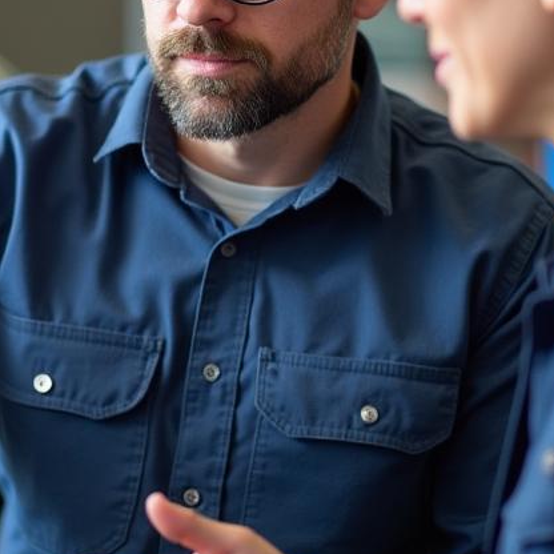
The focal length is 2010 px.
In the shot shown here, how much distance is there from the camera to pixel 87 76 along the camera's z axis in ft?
7.82

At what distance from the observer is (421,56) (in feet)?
31.5

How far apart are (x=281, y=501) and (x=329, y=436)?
0.09 m

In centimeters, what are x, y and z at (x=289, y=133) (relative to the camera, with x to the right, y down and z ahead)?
(1, -16, 222)

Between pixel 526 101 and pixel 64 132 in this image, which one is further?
pixel 64 132

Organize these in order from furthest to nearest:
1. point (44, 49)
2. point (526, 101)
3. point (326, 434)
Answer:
point (44, 49), point (326, 434), point (526, 101)

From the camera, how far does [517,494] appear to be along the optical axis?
4.66 feet

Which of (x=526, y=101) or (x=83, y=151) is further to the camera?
(x=83, y=151)

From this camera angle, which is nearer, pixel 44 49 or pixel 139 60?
pixel 139 60

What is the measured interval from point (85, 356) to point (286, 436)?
0.78 ft

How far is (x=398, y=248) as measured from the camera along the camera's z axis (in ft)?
7.25

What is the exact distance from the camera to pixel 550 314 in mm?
1442

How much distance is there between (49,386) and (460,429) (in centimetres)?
44

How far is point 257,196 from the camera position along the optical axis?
225 cm

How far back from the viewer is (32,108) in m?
2.31

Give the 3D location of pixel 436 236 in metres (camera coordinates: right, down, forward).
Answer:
(0.17, -0.04, 2.21)

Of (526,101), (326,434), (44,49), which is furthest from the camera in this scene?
(44,49)

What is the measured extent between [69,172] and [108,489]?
0.37 metres

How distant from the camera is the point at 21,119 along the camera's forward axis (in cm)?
229

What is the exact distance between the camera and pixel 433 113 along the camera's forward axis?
2.41m

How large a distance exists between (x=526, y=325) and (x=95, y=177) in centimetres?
90

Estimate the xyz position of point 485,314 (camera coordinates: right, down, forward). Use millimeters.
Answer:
(222, 40, 2173)

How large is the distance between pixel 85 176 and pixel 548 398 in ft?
3.10
